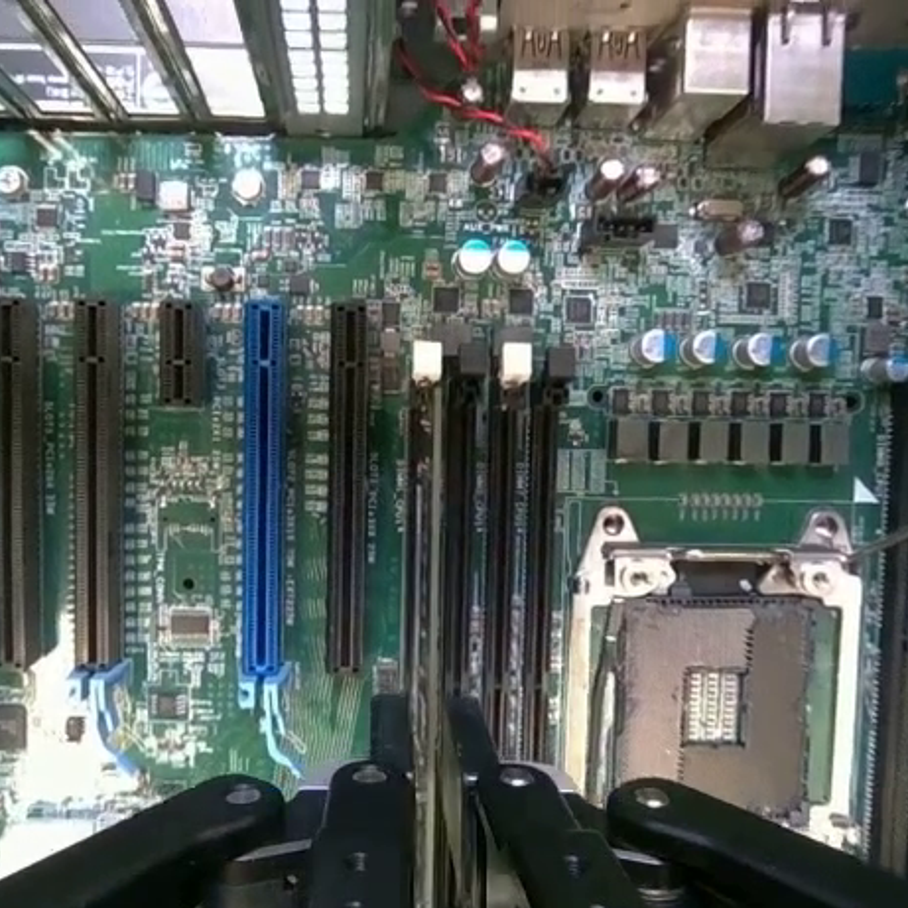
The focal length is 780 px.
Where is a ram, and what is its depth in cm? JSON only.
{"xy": [434, 650], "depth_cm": 19.6}
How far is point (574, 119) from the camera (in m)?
0.188
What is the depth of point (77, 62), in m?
0.158
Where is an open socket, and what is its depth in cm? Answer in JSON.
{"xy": [715, 680], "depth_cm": 19.8}
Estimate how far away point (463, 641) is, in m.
0.197
